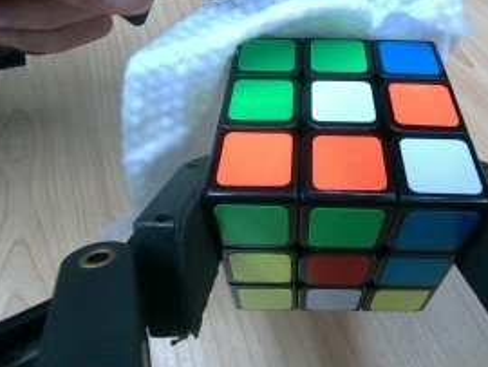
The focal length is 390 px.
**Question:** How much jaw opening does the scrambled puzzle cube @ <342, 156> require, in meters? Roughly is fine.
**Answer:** 0.05 m wide.

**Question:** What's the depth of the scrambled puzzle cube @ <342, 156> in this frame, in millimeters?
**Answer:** Close to 72 mm.

